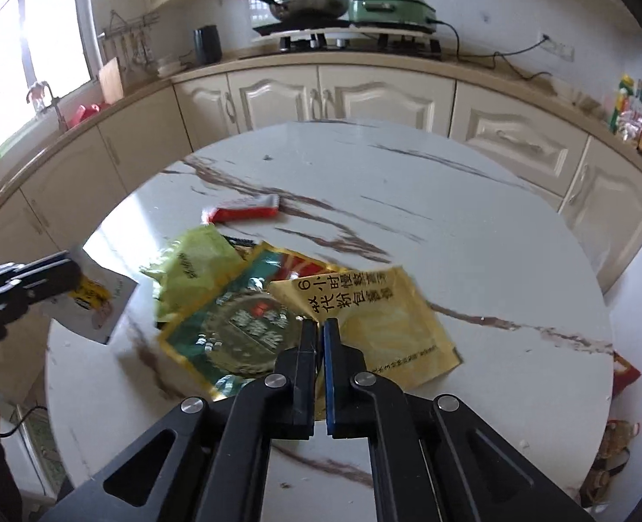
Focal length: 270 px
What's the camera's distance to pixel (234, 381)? ~12.4 cm
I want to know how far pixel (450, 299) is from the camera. ~16.3 cm
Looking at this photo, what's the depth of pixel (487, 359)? ~13.2 cm
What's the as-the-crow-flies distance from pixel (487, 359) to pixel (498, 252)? ~9.8 cm
